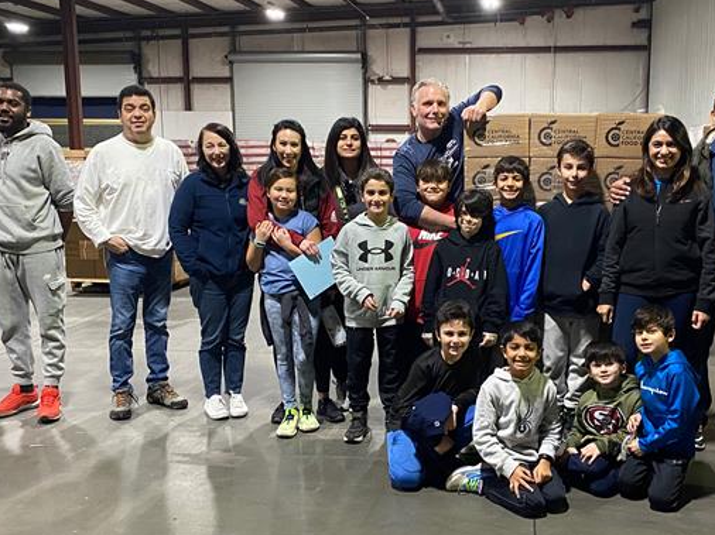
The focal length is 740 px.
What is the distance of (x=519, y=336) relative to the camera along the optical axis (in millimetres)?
2970

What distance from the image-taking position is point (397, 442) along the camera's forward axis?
3290 millimetres

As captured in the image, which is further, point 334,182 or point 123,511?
point 334,182

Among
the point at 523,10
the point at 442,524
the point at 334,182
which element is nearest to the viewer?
the point at 442,524

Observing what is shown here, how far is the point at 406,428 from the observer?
3200 mm

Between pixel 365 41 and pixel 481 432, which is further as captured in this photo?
pixel 365 41

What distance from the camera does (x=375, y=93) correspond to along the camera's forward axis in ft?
55.7

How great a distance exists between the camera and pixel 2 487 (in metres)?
3.44

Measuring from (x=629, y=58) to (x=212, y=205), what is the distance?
13644mm

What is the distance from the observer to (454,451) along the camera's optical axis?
322 cm

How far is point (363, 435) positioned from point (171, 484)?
94 cm

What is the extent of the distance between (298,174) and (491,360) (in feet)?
4.61

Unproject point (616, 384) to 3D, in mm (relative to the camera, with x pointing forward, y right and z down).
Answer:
(3106, 1120, 507)

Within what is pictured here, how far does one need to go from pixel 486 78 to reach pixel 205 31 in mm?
6522

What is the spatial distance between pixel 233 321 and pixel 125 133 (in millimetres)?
1174

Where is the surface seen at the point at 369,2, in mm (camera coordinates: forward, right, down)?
(16056, 288, -5641)

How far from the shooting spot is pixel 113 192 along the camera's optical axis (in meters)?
4.11

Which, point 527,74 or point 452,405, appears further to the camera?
point 527,74

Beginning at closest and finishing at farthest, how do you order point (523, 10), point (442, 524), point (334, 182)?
1. point (442, 524)
2. point (334, 182)
3. point (523, 10)

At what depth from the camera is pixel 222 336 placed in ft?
13.5

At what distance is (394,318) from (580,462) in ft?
3.54

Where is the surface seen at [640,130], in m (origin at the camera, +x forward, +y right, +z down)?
(4.28, 1.68, -0.81)

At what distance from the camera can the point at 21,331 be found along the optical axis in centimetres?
435
